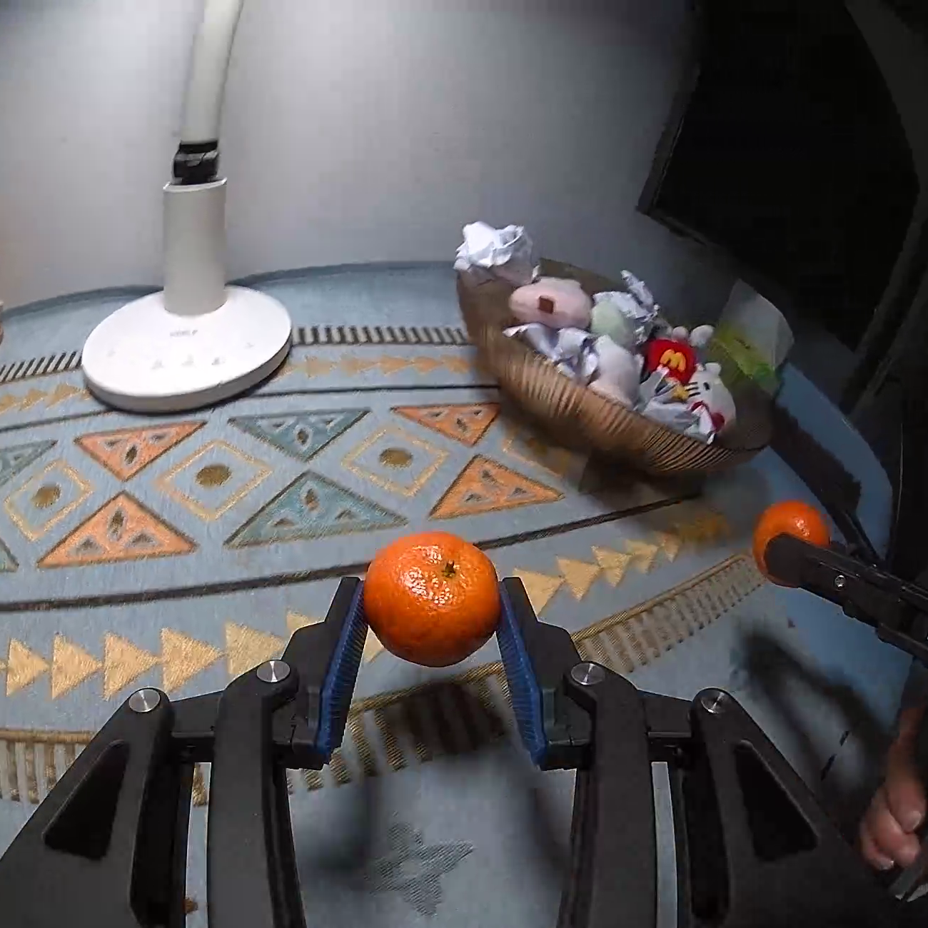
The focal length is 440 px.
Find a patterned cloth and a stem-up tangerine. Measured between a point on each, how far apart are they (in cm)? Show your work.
Patterned cloth: at (205, 493), depth ≈ 19.3 cm
Stem-up tangerine: at (431, 598), depth ≈ 9.9 cm
Offset in the image plane ≈ 11.0 cm
Depth offset = 19.3 - 9.9 = 9.4 cm
Straight-line distance = √(offset in the image plane² + depth offset²) = √(11.0² + 9.4²) = 14.5 cm
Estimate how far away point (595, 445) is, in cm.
23.9
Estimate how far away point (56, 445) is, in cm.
18.5
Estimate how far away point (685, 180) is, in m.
0.278
